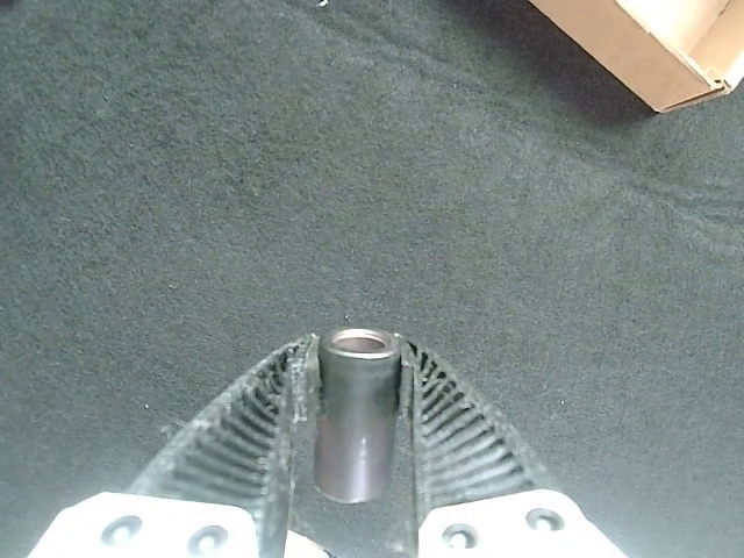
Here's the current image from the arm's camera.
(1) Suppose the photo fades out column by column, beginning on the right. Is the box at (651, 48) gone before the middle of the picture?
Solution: Yes
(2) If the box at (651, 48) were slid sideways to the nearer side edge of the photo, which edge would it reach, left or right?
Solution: Right
